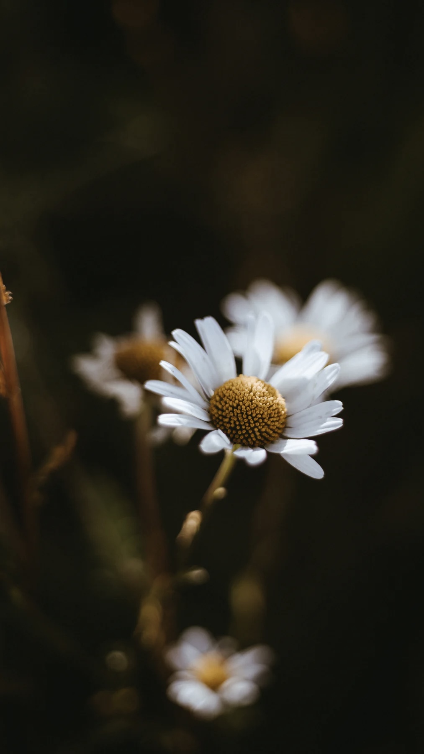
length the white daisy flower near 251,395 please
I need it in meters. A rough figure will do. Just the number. 0.04
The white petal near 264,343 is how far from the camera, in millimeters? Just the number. 149
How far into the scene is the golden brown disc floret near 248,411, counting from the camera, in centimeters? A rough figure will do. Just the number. 14
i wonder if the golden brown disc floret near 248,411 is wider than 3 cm No
